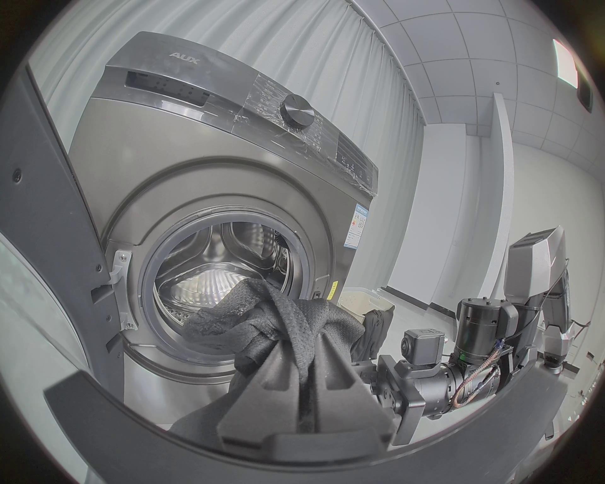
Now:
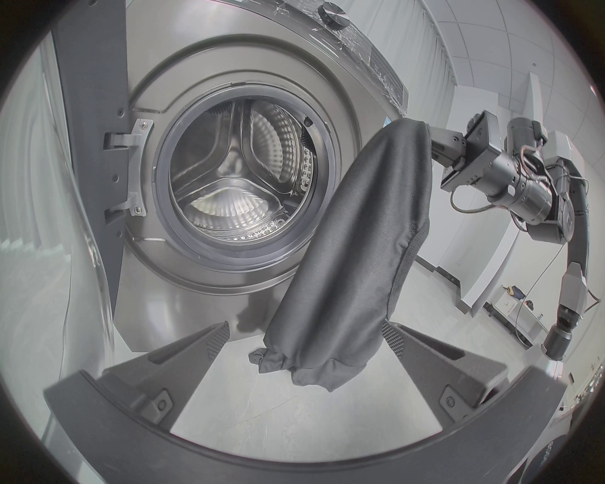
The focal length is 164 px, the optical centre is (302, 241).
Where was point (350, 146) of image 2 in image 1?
[322, 243]
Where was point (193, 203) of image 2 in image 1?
[178, 284]
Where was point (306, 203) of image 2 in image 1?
[284, 294]
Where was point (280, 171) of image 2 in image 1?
[262, 249]
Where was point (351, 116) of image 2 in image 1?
[321, 216]
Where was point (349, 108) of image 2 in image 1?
[319, 210]
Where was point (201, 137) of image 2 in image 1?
hidden
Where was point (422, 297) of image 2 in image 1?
hidden
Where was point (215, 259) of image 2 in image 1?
[202, 358]
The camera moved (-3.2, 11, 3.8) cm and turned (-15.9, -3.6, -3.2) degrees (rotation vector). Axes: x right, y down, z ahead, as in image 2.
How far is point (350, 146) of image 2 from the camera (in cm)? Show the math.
In image 1: (322, 243)
Lens distortion: too large to triangulate
Depth ≈ 30.9 cm
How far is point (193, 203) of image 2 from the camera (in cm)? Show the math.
In image 1: (178, 284)
Lens distortion: too large to triangulate
Depth ≈ 45.3 cm
